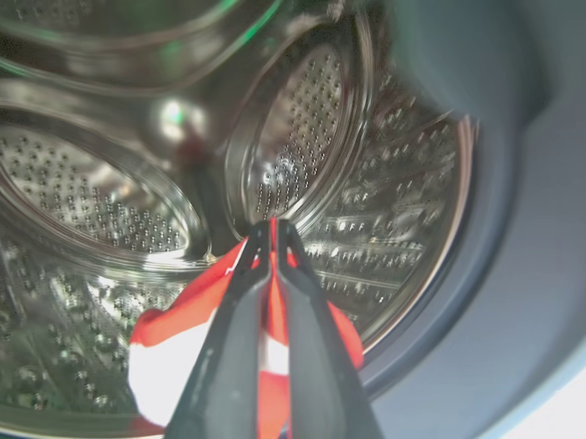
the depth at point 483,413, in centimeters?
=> 18.4 centimeters
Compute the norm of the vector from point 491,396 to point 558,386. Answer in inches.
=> 1.6 inches
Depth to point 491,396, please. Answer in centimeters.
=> 18.1 centimeters
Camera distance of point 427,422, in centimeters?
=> 20.7 centimeters
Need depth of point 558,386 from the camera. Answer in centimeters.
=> 15.1 centimeters
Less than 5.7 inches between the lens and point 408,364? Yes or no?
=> no
